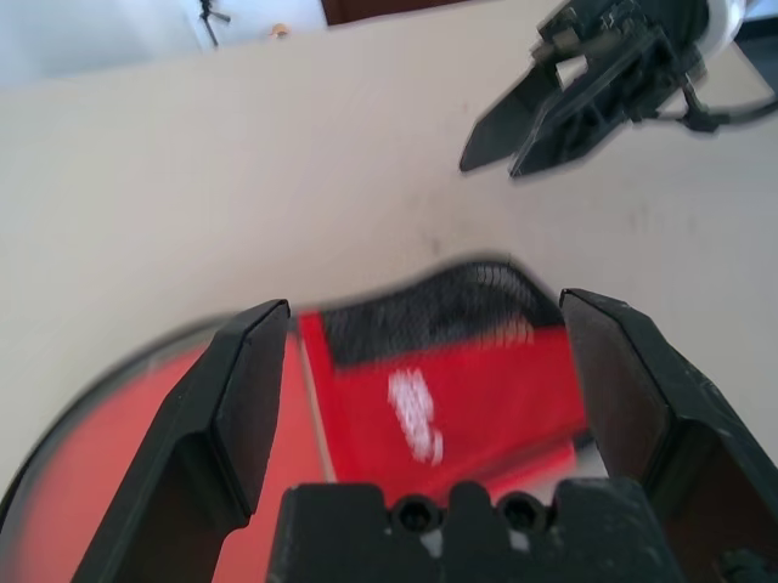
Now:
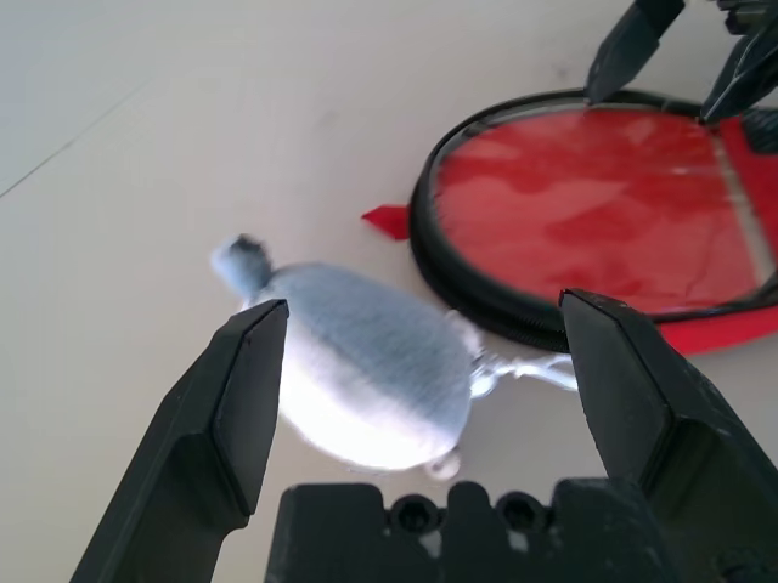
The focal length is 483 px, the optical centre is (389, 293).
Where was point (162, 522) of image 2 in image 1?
on the gripper
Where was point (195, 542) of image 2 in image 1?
on the gripper
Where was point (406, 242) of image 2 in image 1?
hidden
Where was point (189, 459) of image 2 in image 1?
on the gripper
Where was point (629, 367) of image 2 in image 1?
on the gripper
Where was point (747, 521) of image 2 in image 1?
on the gripper
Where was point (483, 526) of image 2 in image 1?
on the gripper
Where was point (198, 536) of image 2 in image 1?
on the gripper
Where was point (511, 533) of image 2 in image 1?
on the gripper
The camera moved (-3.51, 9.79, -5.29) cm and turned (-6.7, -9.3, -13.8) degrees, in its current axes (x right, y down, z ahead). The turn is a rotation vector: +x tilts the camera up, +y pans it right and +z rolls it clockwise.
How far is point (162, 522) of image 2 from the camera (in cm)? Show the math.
In image 1: it moves with the camera, so can't triangulate
Depth ~ 6.8 cm
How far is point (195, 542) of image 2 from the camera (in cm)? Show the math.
In image 1: it moves with the camera, so can't triangulate
Depth ~ 7.7 cm
